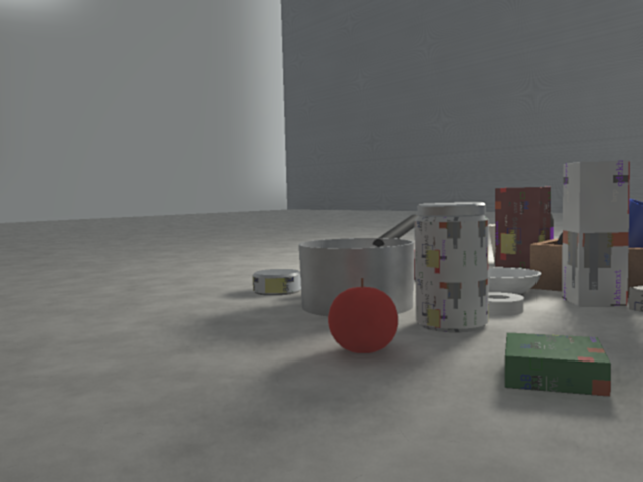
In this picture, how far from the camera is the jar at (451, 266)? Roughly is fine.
26 inches.
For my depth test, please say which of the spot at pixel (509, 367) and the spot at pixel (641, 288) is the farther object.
The spot at pixel (641, 288).
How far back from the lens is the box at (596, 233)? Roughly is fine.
31 inches.
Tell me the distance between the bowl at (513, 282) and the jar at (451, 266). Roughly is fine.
9 inches.
